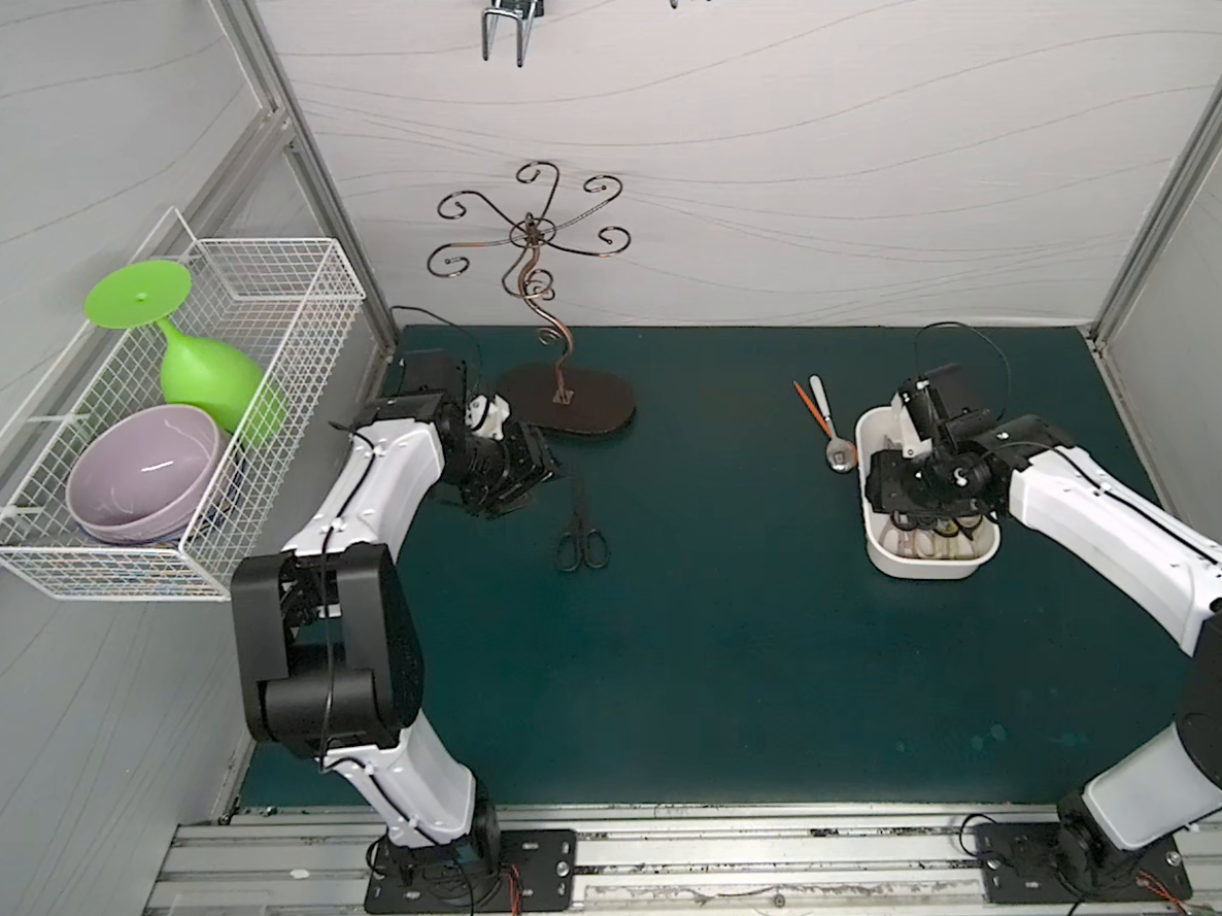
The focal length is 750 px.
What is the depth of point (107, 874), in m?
0.690
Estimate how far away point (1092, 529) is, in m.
0.550
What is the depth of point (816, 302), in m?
1.233
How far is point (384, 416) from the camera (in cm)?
65.5
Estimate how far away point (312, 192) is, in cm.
102.5
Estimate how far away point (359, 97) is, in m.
0.959
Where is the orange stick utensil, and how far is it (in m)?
(807, 400), 1.152 m
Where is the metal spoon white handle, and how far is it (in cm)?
(842, 453), 108.1 cm
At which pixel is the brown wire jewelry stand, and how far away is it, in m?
(587, 404), 1.144 m
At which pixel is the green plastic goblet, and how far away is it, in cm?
(200, 376), 64.7 cm
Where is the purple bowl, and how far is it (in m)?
(137, 475), 0.629 m
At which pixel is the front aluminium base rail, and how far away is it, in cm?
(212, 875), 76.8 cm
